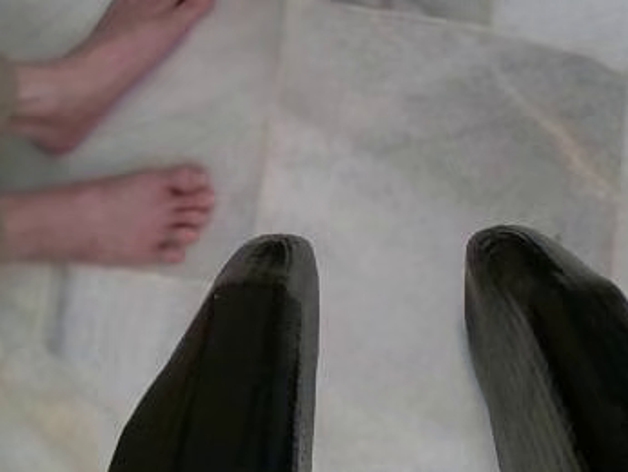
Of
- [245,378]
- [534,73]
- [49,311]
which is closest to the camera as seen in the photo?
[245,378]

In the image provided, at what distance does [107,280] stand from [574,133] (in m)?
0.471

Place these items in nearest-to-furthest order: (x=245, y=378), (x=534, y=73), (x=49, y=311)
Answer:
(x=245, y=378), (x=534, y=73), (x=49, y=311)

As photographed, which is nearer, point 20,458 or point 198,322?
point 198,322

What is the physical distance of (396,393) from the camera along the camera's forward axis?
665 mm

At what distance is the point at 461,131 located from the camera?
665mm

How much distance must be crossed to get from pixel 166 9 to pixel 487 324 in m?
0.692

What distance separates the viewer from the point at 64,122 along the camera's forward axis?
71.2 cm

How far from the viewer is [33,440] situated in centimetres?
77.0

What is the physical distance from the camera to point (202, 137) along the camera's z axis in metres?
0.724

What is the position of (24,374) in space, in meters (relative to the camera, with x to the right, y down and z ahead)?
(-0.299, 0.143, 0.776)

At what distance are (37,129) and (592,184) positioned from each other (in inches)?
20.32

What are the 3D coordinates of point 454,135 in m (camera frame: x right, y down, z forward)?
(0.128, -0.092, 0.667)

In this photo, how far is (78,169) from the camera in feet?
2.485

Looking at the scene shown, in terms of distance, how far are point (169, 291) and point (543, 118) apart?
389 mm

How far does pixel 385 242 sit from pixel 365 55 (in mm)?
178

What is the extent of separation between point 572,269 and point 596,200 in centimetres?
60.0

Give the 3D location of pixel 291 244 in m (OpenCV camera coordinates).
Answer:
(-0.003, 0.001, 0.096)

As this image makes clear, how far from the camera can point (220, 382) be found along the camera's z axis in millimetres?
67

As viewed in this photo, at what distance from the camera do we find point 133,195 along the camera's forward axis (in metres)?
0.703

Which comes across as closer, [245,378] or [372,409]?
[245,378]

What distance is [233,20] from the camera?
725 millimetres

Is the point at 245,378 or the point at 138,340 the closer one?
the point at 245,378
